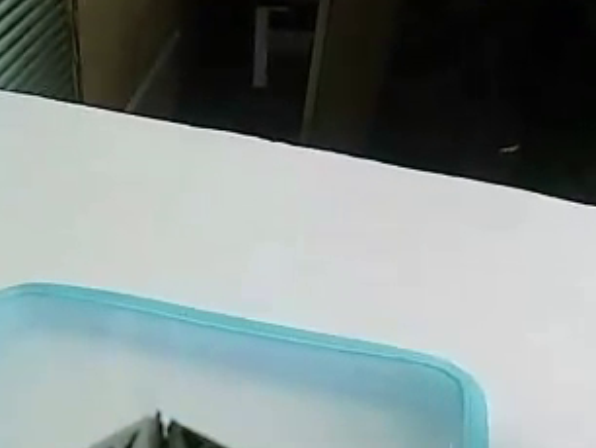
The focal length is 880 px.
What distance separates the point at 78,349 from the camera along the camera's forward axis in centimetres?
36.1

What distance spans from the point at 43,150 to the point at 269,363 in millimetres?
191

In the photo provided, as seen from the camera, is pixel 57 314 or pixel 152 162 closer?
pixel 57 314

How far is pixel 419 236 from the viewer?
44.8 centimetres

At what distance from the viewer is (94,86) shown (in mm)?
1429

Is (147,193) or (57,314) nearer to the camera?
(57,314)

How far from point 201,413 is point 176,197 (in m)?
0.142

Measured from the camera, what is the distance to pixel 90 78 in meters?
1.406

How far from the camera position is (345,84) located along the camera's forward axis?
1671 millimetres

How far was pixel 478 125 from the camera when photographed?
1.325 m

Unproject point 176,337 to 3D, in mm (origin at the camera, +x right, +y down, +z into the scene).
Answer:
(-52, 49, 374)

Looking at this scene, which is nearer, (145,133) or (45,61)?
(145,133)

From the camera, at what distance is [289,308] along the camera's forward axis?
39.9 cm

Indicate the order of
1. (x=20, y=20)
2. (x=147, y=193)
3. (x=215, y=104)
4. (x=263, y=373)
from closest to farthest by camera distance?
(x=263, y=373)
(x=147, y=193)
(x=20, y=20)
(x=215, y=104)

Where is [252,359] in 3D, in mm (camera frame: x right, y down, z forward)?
(-19, 57, 369)

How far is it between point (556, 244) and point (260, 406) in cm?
18.9

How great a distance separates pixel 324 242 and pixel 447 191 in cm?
8.5

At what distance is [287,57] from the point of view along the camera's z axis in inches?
81.93

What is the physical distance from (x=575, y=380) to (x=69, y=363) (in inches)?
8.41

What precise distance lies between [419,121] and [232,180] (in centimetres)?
94.7

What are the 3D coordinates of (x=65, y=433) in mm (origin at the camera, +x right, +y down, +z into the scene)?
(-89, 80, 327)

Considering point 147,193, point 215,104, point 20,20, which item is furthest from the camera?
point 215,104

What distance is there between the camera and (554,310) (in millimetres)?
417
